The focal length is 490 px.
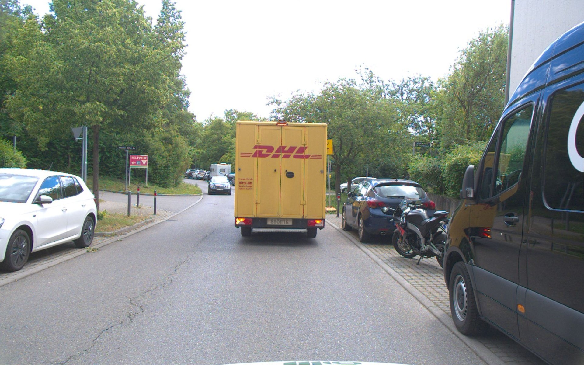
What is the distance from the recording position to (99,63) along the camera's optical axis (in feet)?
39.1

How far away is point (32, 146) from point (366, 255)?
29.2 meters

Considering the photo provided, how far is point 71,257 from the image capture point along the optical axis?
8900 mm

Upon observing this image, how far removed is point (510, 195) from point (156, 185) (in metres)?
33.2

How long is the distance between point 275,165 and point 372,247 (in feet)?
8.95

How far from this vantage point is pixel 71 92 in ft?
41.5

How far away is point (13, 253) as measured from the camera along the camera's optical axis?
24.1ft

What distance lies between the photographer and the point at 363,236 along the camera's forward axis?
11.6m

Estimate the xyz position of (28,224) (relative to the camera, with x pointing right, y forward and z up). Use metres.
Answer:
(-4.16, 7.61, -0.66)

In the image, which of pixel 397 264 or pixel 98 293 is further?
pixel 397 264

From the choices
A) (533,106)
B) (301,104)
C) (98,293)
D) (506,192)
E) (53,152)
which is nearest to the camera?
(533,106)

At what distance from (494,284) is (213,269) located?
5061 mm

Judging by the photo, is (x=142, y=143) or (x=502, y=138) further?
(x=142, y=143)

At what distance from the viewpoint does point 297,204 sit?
36.0ft

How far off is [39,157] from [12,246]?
28.0 metres

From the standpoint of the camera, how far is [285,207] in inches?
430

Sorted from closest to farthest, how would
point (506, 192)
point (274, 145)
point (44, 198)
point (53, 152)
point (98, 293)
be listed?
point (506, 192) → point (98, 293) → point (44, 198) → point (274, 145) → point (53, 152)

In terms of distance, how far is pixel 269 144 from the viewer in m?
11.0

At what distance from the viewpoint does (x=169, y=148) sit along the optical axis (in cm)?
3633

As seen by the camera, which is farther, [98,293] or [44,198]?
[44,198]

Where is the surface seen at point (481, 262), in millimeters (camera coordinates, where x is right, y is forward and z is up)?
(1700, 4521, -725)

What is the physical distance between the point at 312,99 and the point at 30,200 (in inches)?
661

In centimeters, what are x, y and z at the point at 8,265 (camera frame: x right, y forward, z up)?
(-426, 725, -121)
